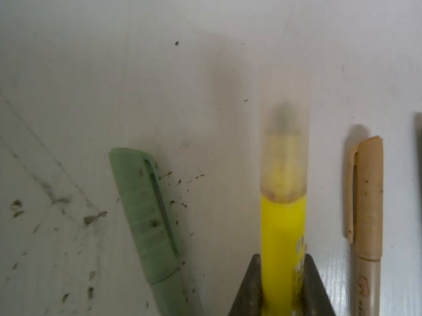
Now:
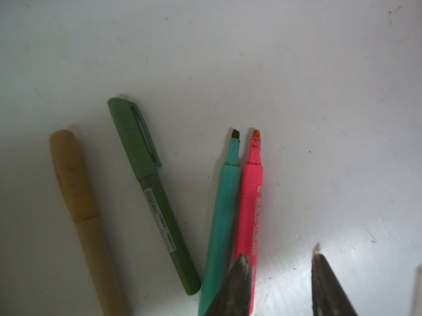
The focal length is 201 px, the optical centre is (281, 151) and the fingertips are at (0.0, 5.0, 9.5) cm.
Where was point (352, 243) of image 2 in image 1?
out of view
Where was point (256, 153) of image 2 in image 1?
out of view
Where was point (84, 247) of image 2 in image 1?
[369, 292]
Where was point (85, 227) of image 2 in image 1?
[376, 270]
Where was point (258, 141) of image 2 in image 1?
out of view
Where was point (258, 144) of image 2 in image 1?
out of view
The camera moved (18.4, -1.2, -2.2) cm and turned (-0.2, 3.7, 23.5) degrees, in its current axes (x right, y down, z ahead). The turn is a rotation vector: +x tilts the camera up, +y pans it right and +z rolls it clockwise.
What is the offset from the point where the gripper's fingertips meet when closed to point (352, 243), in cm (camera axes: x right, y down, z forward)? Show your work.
Same point in image 1: out of view, so can't triangulate
Estimated depth ~ 15.8 cm
Right of the camera ~ 5.5 cm
Down from the camera ~ 6.8 cm
From the fingertips = (right, down, depth) - fingertips = (5.5, 6.8, 15.8) - (0.0, 5.0, 9.5) = (5.5, 1.8, 6.3) cm
Is that point where the fingertips would close? no
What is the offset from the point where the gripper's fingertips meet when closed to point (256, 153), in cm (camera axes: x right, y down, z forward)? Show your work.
Same point in image 1: out of view, so can't triangulate
Estimated depth ~ 14.9 cm
Right of the camera = (x - centre x) * depth / focal length = (256 - 281) * 14.9 / 201 = -1.9 cm
Down from the camera = (y - centre y) * depth / focal length = (153 - 151) * 14.9 / 201 = 0.1 cm
From the fingertips = (right, down, depth) - fingertips = (-1.9, 0.1, 14.9) - (0.0, 5.0, 9.5) = (-1.9, -4.9, 5.4) cm
Is that point where the fingertips would close? no
